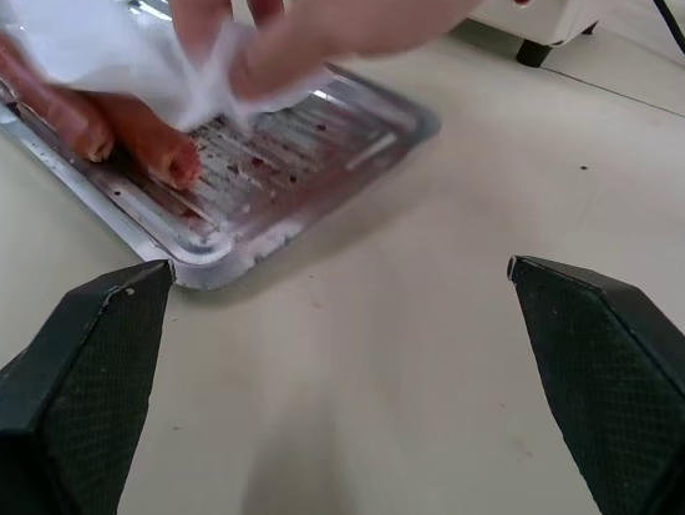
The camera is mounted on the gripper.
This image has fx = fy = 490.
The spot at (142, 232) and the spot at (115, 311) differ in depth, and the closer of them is the spot at (115, 311).
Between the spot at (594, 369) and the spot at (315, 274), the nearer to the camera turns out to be the spot at (594, 369).
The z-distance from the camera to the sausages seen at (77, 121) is sixteen centimetres.
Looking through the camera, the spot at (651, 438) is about six centimetres away.
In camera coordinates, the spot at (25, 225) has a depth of fourteen centimetres.
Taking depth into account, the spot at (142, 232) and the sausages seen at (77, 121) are five centimetres apart.
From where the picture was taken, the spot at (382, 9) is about twelve centimetres away.
